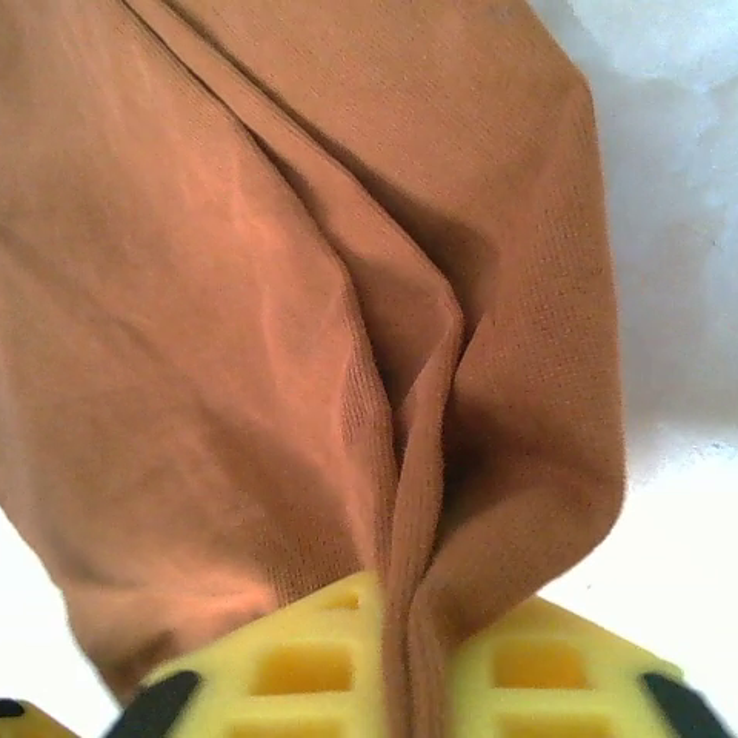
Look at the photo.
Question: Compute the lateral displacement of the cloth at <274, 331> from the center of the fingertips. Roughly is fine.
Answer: 36 mm to the left

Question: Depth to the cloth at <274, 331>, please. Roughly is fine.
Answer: Around 150 mm

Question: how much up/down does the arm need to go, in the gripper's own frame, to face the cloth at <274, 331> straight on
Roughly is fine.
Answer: 17 mm up

